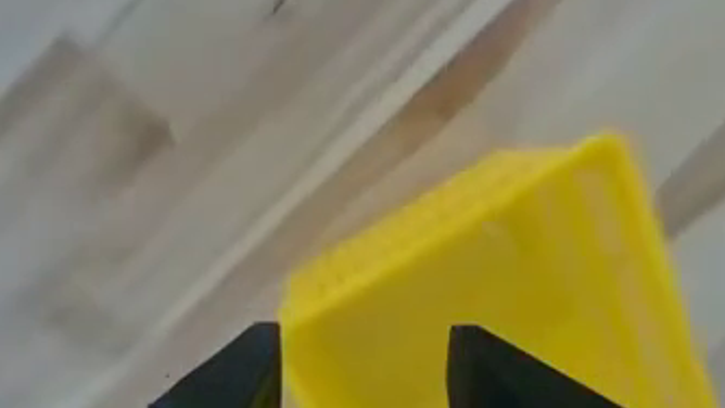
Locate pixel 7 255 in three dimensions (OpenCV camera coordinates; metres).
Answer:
(-0.114, 0.016, 0.217)

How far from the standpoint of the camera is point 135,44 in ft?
0.69

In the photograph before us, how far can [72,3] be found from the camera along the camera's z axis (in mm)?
203

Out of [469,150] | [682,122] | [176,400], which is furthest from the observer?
[682,122]

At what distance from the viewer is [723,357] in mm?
315

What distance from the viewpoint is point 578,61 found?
254 mm

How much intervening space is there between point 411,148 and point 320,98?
3.7 centimetres

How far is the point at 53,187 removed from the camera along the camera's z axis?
0.706 feet

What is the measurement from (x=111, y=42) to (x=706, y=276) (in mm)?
248

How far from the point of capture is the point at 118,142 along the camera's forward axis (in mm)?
217

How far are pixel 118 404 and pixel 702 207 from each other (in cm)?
23.7

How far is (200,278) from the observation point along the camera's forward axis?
23.8 centimetres

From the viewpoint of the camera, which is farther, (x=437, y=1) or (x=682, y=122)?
(x=682, y=122)

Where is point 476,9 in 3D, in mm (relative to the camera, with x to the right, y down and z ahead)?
(37, -64, 238)

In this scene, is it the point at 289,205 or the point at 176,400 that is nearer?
the point at 176,400

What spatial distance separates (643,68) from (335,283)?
0.14 m

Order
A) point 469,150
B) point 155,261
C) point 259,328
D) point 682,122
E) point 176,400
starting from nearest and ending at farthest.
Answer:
point 176,400, point 259,328, point 155,261, point 469,150, point 682,122

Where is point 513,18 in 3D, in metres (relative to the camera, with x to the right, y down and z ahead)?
(0.050, -0.062, 0.243)

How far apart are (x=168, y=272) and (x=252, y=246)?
0.03 metres

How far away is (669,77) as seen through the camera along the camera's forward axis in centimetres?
26.7

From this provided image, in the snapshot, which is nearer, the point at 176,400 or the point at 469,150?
the point at 176,400

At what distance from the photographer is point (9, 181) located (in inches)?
8.30

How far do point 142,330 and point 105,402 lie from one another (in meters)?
0.03
